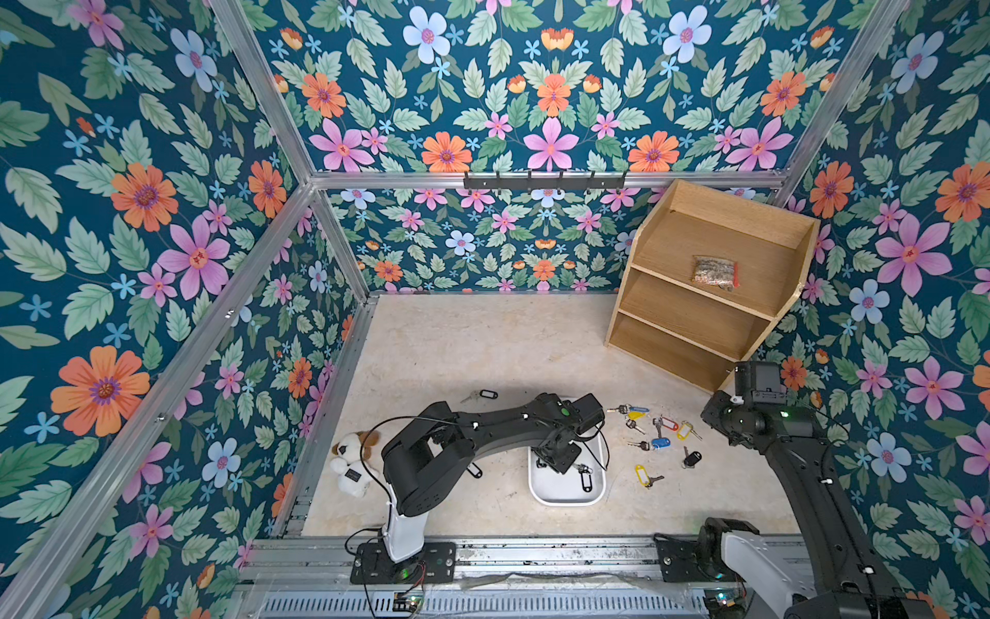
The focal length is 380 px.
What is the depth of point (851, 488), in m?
0.80
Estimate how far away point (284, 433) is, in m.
0.89
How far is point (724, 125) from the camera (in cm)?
86.2
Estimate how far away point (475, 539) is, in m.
0.79
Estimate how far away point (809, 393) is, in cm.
91.6
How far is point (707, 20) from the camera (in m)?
0.71
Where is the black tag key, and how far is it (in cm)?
(487, 394), 99.4 cm
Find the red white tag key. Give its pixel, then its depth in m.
(660, 422), 0.944 m
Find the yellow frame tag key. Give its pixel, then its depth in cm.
(647, 481), 85.0 cm
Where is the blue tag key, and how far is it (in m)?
(663, 442), 0.911 m
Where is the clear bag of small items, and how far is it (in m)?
(725, 274), 0.787 m
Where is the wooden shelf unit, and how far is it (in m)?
(710, 270), 0.799 m
